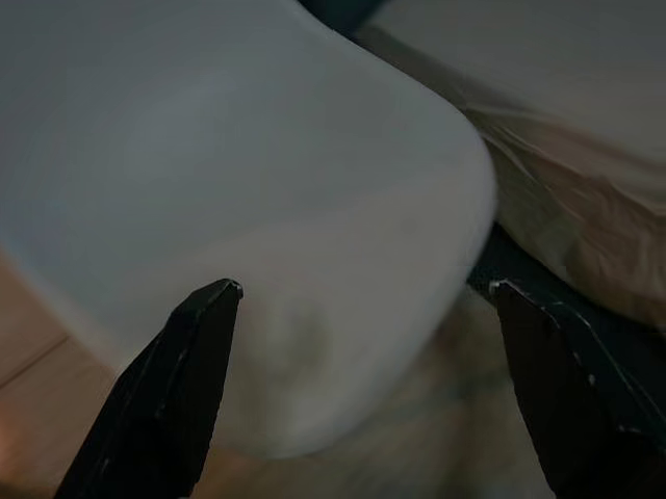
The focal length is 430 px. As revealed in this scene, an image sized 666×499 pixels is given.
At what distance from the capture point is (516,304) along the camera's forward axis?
100 millimetres

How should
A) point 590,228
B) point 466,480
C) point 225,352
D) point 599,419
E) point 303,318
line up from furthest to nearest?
1. point 466,480
2. point 590,228
3. point 303,318
4. point 225,352
5. point 599,419

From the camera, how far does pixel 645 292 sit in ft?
1.552

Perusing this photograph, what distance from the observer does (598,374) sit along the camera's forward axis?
0.238ft

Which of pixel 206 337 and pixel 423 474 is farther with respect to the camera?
pixel 423 474

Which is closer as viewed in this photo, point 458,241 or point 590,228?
point 458,241

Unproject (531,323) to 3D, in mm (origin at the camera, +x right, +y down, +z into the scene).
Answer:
(42, 16, 92)

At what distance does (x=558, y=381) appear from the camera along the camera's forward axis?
0.080 m

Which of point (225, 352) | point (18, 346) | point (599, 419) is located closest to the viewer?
point (599, 419)

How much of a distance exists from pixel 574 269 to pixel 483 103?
243 mm

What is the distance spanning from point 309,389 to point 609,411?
336 mm

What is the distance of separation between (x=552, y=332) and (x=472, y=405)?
79.8 centimetres

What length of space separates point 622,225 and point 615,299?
120 mm

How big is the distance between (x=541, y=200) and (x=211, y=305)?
0.509 meters

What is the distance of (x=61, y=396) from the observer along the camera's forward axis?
855 millimetres

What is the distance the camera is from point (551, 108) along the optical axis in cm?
45.4

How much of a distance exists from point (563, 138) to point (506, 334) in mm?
427

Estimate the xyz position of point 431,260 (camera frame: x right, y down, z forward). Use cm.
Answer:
(9.1, 1.2, 40.6)

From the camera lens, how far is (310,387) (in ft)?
1.252

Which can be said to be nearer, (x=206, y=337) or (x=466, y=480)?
(x=206, y=337)

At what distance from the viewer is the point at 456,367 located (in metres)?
0.817

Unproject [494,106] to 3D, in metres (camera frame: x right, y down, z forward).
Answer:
(0.184, -0.164, 0.492)

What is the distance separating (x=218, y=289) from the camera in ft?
0.331
